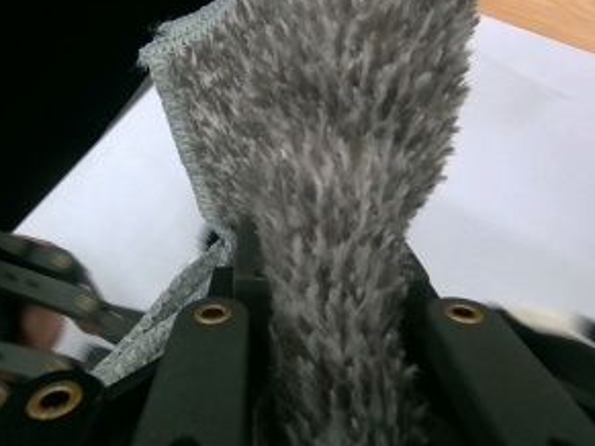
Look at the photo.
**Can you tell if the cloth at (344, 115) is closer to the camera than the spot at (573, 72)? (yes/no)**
yes

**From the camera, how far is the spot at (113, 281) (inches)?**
About 15.0 inches from the camera.

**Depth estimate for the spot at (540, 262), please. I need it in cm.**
The camera is 26.8 centimeters from the spot at (540, 262).

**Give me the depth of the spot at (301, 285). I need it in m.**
It's about 0.076 meters away.

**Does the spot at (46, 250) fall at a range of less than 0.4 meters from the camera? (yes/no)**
yes

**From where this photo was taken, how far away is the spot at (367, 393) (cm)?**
Roughly 7.0 centimeters.

